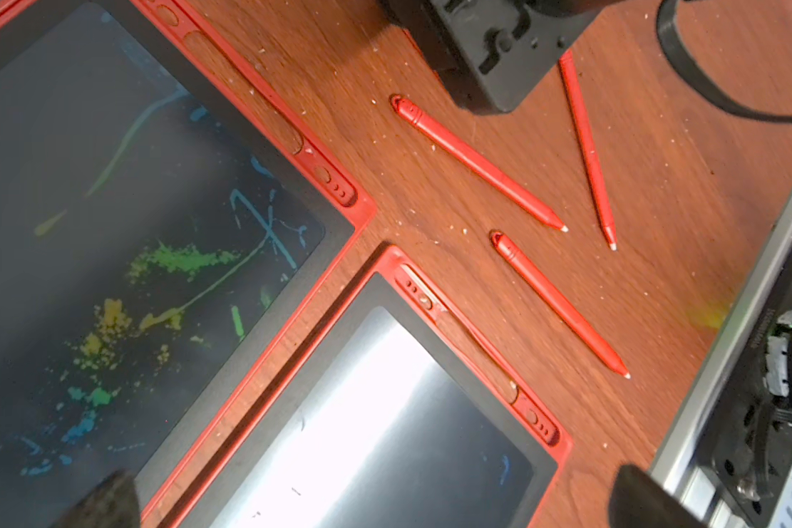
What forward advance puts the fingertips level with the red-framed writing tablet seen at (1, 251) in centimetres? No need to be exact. Around 7 cm.
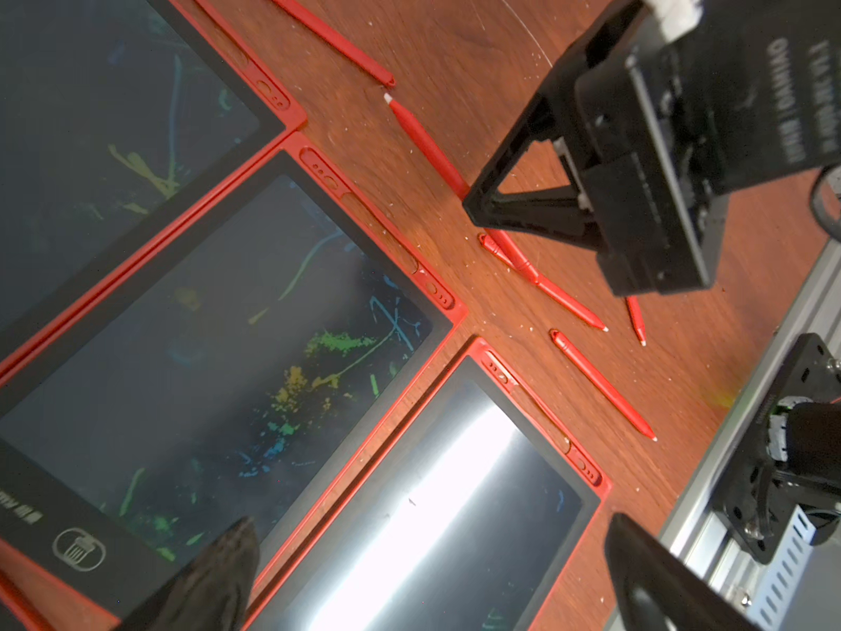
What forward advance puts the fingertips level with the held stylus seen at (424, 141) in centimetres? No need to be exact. Around 19 cm.
